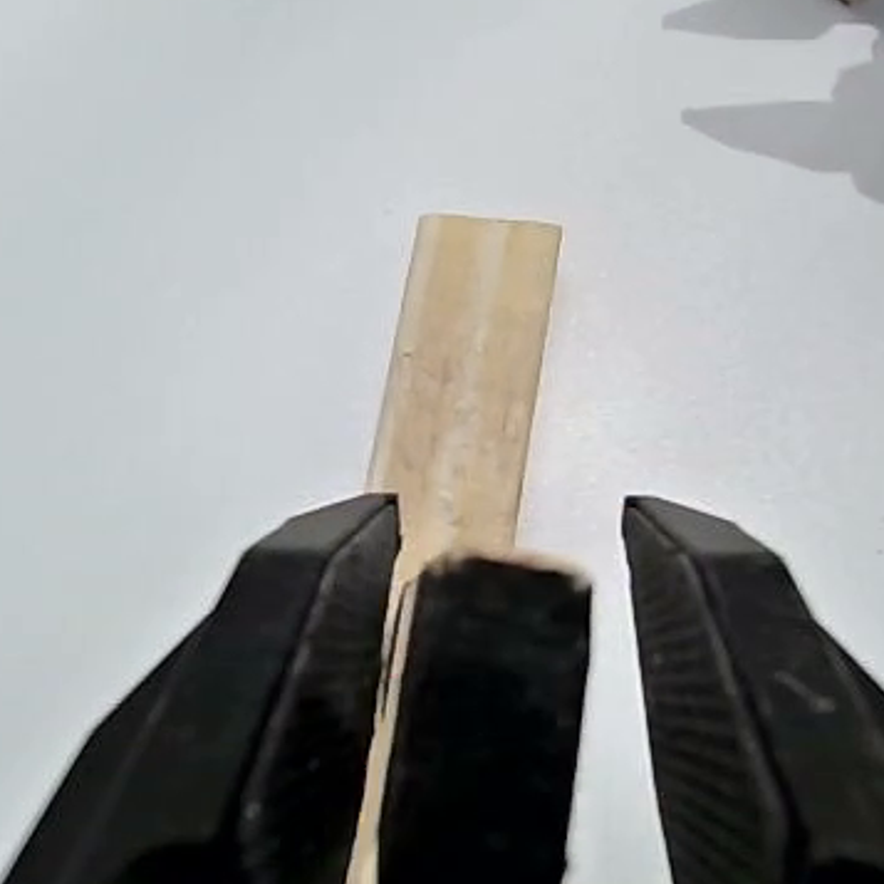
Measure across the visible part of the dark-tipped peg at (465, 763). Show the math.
Physical span: about 2.3 cm
Opposite edges: (388, 755), (575, 776)
Span in pixels = sqrt((575 - 388)^2 + (776 - 755)^2) = 188 px
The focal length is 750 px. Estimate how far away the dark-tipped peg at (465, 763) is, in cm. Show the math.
Depth = focal length * physical span / span in pixels = 750 * 2.3 / 188 = 9.2 cm
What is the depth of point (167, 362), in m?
0.19
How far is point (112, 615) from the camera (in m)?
0.18
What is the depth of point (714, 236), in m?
0.21
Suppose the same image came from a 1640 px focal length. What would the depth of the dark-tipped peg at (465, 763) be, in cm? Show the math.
Depth = focal length * physical span / span in pixels = 1640 * 2.3 / 188 = 20.1 cm
